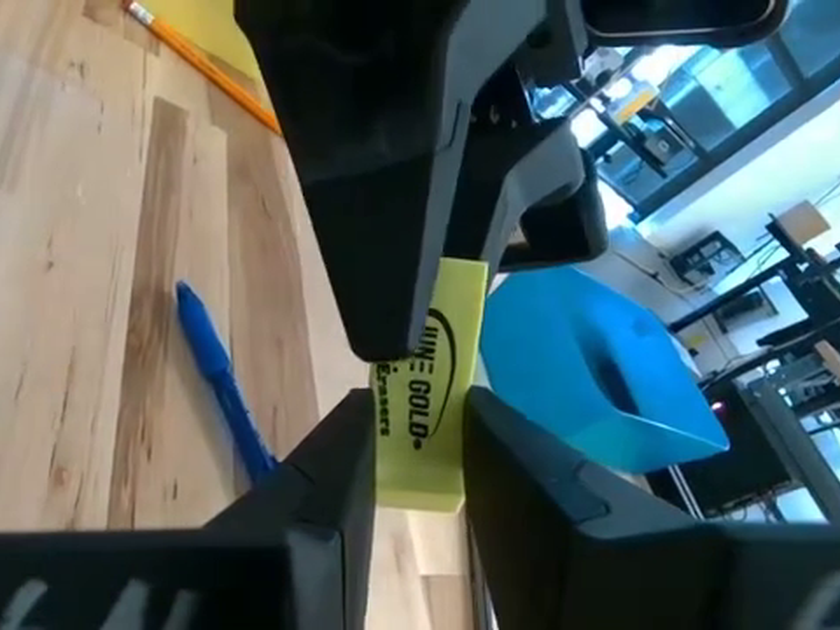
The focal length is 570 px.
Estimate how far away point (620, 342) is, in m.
0.49
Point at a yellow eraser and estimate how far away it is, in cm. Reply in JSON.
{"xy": [419, 384], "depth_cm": 10.6}
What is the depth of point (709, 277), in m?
4.61
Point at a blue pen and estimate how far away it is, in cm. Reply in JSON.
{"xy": [212, 359], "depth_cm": 22.5}
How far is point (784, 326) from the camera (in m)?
3.43
